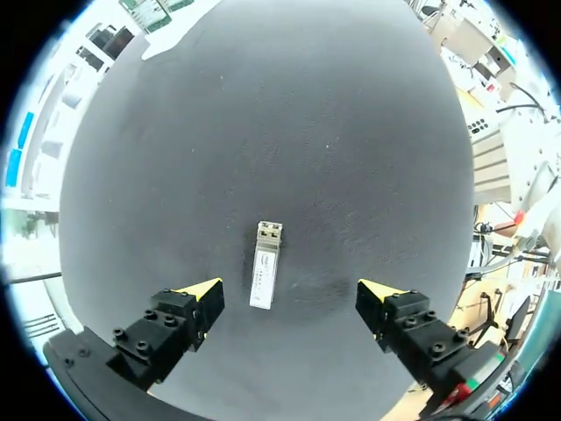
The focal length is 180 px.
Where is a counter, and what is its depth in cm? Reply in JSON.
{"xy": [263, 132], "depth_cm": 12.2}
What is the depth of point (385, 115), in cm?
11.7
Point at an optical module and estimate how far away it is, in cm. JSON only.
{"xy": [266, 264], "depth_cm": 10.7}
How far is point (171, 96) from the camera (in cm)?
13.1
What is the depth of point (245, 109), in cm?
12.4
